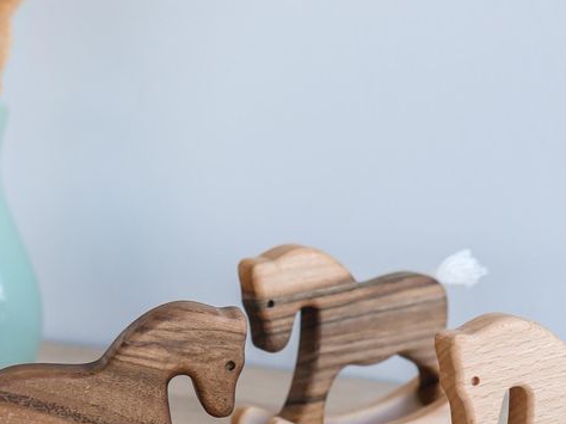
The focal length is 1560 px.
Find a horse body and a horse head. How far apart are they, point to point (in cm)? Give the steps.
Horse body: pixel (108, 406), depth ≈ 52.8 cm
Horse head: pixel (191, 348), depth ≈ 53.7 cm
Offset across the image ≈ 3.3 cm
Depth offset = 53.7 − 52.8 = 0.9 cm
Total distance = √(offset across the image² + depth offset²) = √(3.3² + 0.9²) = 3.4 cm
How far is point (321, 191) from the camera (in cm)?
79.1
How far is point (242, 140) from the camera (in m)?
0.80
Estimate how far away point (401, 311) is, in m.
0.65
